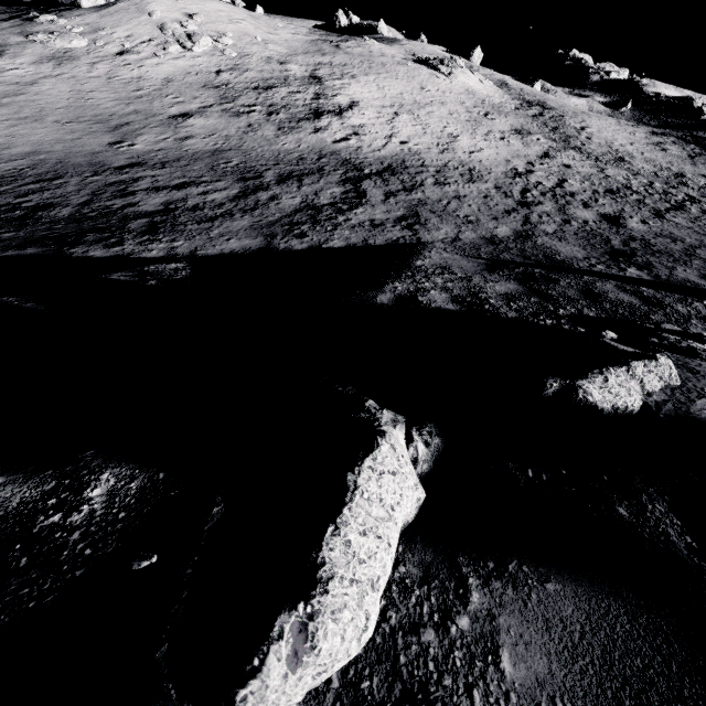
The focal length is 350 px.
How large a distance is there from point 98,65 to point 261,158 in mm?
14809

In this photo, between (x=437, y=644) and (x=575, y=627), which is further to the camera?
(x=575, y=627)

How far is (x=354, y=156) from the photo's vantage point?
52.7 feet

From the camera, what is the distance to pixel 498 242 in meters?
9.87

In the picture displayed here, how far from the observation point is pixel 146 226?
28.4 ft

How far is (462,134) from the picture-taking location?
2244cm

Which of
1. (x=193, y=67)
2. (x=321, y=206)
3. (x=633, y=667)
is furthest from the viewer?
(x=193, y=67)

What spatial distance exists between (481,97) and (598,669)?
41107 millimetres

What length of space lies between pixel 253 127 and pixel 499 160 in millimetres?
12894

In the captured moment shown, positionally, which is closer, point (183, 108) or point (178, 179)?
point (178, 179)

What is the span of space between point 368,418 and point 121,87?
2530cm

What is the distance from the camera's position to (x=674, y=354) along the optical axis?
10.4 ft

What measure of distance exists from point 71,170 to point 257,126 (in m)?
8.91

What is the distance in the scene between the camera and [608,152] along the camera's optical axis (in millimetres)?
25422

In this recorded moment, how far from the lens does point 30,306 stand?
3.67m

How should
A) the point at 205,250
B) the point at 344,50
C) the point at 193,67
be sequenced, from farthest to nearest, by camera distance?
the point at 344,50 → the point at 193,67 → the point at 205,250

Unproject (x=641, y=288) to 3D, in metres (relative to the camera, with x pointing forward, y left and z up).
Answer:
(7.24, -5.92, 1.32)

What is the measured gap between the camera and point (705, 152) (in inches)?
1152

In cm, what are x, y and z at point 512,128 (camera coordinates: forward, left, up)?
(2641, -1192, 1679)

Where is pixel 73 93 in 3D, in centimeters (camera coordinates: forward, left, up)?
(1725, 1367, 1269)

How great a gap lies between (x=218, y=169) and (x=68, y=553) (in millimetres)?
14202

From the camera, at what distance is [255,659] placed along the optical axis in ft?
2.39

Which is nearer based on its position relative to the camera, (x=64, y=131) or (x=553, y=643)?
(x=553, y=643)
